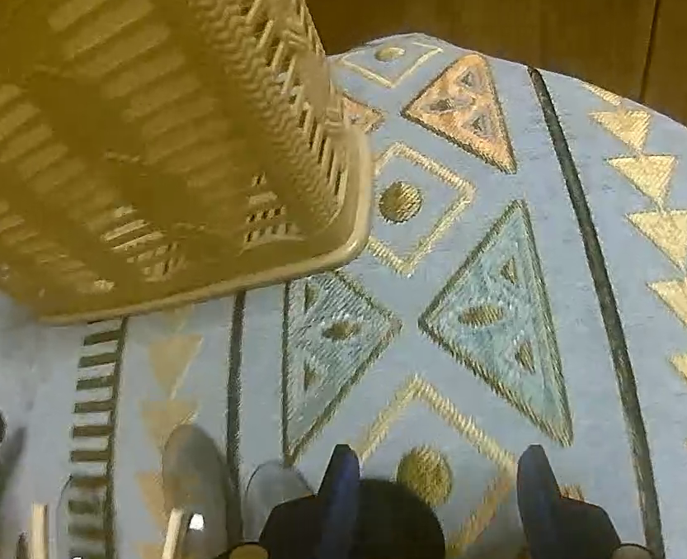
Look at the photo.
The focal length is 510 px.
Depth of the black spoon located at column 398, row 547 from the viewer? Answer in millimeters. 133 mm
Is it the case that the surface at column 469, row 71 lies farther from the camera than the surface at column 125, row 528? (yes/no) yes
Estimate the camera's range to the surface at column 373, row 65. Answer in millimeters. 241 mm
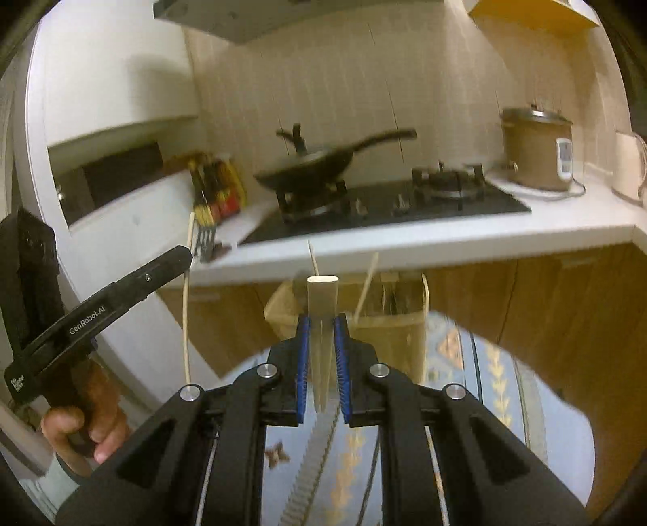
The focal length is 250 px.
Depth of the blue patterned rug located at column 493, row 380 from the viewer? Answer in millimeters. 249 mm
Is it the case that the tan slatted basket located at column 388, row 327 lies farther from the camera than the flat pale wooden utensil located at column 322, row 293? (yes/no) yes
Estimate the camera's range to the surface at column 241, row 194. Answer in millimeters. 1035 mm
